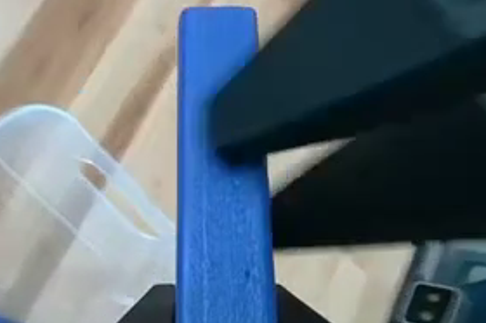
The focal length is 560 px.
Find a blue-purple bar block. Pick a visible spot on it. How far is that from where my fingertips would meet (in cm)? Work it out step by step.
Where the fingertips would meet: pixel (217, 316), depth ≈ 11.0 cm
Blue-purple bar block: pixel (226, 230), depth ≈ 8.5 cm
Ahead = object depth − fingertip depth = 8.5 − 11.0 = -2.5 cm
Right of the fingertips ≈ -0.1 cm
Down from the fingertips ≈ -1.7 cm
Total distance = √(ahead² + right² + down²) = √((-2.5)² + (-0.1)² + (-1.7)²) = 3.0 cm
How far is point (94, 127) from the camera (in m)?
0.329
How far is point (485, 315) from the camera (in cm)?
50.8
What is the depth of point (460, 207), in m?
0.106
